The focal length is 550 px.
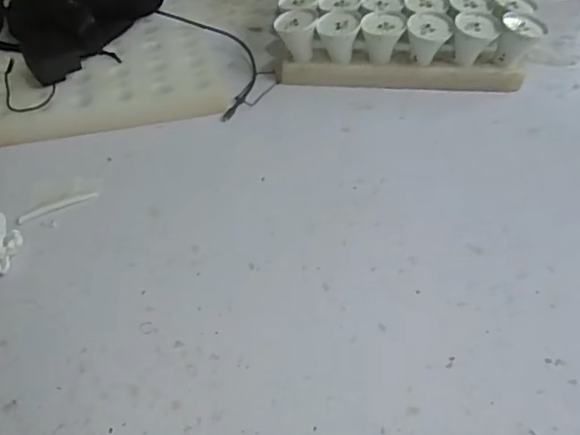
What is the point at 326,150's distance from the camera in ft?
2.63

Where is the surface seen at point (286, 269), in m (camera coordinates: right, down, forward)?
(-0.006, 0.061, 0.638)

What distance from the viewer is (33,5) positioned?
988 millimetres

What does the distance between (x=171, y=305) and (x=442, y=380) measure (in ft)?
0.94

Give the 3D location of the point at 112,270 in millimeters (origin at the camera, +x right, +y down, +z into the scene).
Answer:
(-210, 62, 628)

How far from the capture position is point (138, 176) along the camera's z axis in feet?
2.49

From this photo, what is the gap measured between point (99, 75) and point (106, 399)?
0.57 metres

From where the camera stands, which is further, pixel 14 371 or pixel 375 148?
pixel 375 148

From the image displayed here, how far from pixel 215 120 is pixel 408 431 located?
0.54 m

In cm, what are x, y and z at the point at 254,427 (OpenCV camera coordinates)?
(-3.2, 19.3, 49.1)

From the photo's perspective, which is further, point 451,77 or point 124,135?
point 451,77

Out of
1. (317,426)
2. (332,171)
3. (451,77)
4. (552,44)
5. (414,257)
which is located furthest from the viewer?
(552,44)

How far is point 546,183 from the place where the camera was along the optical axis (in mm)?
765

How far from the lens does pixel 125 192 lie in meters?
0.73

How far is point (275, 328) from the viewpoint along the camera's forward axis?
577 mm

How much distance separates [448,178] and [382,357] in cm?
30.5

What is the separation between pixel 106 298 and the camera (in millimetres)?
594

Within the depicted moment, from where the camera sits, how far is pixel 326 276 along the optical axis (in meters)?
0.63

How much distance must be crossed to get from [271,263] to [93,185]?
0.939ft

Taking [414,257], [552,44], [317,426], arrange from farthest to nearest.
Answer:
1. [552,44]
2. [414,257]
3. [317,426]

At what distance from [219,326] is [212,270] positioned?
0.08 meters

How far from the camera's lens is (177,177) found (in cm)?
76.0

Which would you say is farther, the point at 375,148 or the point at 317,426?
the point at 375,148
